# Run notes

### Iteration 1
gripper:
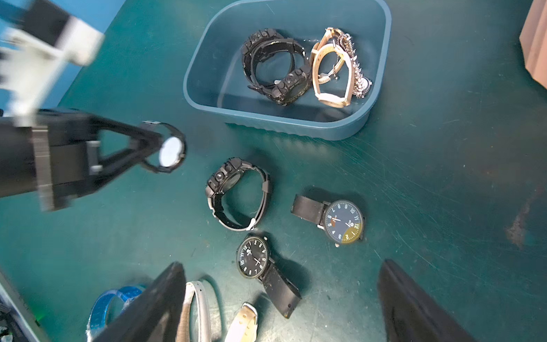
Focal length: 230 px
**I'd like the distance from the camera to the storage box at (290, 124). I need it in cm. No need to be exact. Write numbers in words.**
Twenty-four centimetres

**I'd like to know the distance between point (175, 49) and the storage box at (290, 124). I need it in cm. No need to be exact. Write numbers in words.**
Thirty-four centimetres


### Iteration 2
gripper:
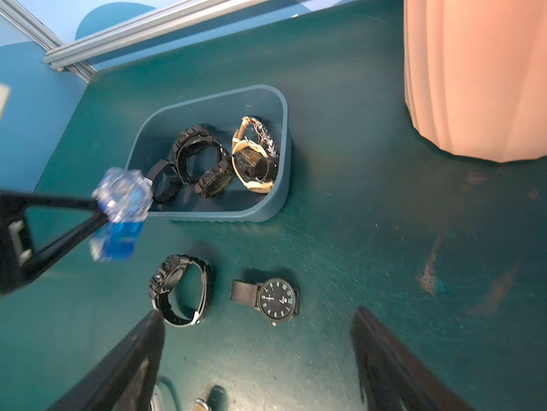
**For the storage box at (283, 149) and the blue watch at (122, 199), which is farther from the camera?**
The storage box

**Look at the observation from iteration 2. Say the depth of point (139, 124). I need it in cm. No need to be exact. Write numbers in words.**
Forty-six centimetres

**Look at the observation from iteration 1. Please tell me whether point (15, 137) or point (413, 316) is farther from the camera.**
Point (15, 137)


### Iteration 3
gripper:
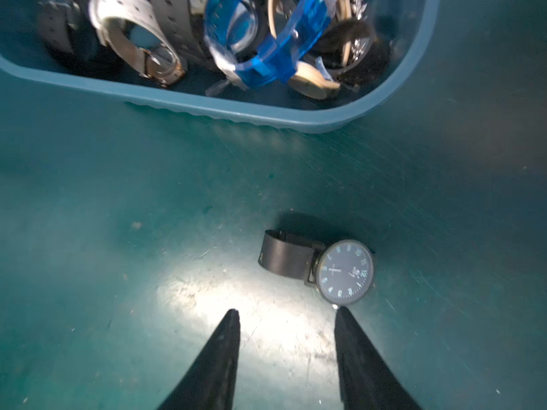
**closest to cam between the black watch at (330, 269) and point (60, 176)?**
The black watch at (330, 269)

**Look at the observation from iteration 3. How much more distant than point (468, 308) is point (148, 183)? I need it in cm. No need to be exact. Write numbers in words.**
Four centimetres

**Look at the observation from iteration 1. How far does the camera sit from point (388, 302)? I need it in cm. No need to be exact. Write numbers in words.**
Nine centimetres

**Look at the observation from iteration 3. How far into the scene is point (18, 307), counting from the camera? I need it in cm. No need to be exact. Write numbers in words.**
Twenty-one centimetres

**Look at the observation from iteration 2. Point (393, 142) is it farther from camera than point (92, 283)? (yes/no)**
No

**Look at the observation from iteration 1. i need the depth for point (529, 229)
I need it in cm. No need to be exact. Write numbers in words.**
Twenty centimetres

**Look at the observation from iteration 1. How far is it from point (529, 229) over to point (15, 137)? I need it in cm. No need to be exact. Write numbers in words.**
Forty-one centimetres

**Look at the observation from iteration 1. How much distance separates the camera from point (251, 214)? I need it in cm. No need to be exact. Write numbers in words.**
Twenty-nine centimetres

